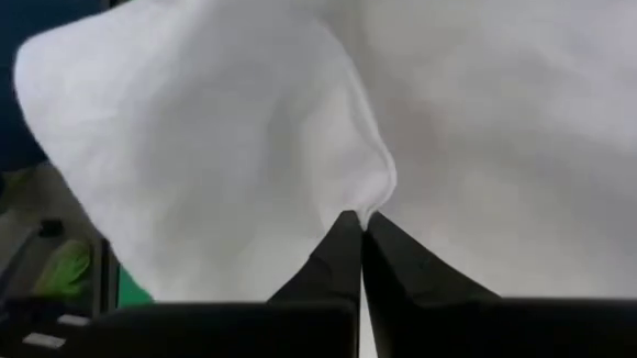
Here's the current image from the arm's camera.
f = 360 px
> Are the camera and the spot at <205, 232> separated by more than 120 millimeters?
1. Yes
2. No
1
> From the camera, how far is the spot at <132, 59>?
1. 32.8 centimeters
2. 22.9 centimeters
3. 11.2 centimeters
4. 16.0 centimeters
4
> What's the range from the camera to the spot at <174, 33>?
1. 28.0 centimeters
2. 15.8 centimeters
2
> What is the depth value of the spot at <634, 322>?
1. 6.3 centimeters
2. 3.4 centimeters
2
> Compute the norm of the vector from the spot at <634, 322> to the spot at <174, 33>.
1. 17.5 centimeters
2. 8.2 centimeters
1
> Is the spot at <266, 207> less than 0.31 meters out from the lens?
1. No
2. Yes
2
